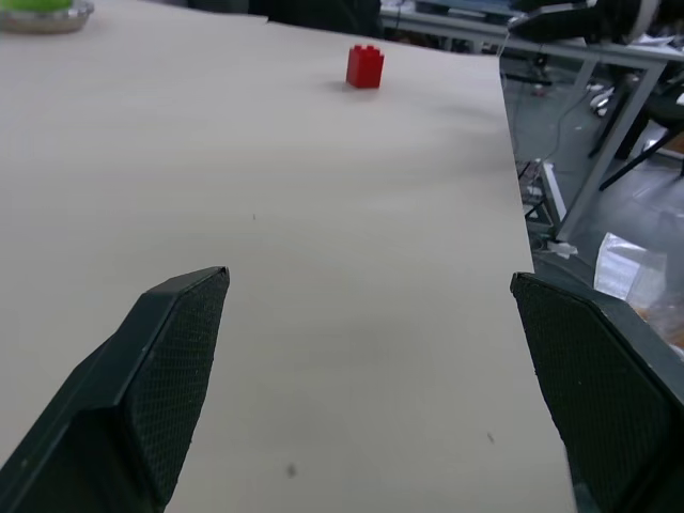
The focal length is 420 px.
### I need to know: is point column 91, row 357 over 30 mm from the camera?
Yes

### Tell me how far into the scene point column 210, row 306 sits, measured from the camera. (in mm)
92 mm

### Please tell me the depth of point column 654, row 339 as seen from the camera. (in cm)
6.6 cm

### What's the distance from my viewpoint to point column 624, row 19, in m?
0.363 m

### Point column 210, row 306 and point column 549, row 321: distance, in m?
0.072 m

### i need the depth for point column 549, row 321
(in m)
0.086 m

